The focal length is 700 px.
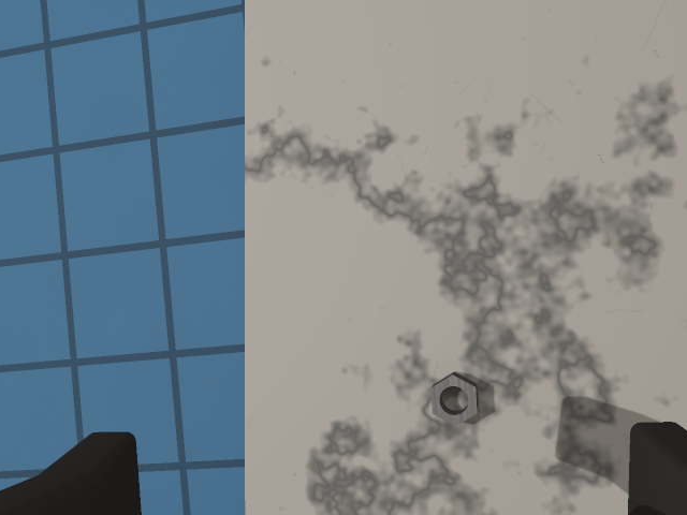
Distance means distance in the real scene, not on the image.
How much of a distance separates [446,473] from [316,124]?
0.463 feet

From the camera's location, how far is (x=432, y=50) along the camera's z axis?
10.29 inches

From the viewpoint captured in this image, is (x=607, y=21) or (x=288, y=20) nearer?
(x=607, y=21)

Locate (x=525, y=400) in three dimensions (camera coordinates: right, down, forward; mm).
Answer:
(66, 52, 251)

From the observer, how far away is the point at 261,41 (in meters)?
0.278

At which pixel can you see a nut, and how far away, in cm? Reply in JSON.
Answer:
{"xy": [450, 413], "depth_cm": 25.0}

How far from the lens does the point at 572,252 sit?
248 millimetres

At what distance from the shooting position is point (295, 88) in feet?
0.899

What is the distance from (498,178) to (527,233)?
0.023 metres

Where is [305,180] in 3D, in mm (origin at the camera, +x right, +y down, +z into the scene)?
(-15, -30, 272)

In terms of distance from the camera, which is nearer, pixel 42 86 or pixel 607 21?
pixel 607 21

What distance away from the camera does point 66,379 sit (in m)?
0.298

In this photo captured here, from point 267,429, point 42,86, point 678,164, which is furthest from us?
point 42,86

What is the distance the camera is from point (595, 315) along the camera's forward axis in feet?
0.806

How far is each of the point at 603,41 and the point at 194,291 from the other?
0.598ft

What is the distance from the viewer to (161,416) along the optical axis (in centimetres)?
28.7

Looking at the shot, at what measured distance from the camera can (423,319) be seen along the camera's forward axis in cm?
26.0

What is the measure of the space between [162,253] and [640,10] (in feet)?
0.668
